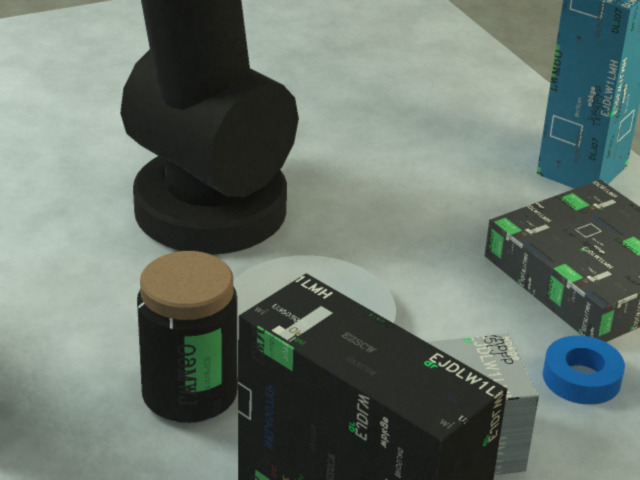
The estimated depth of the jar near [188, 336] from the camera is 1.00 m.
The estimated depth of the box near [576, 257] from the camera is 1.18 m.
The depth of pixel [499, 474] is 1.02 m.
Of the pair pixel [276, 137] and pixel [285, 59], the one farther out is pixel [285, 59].
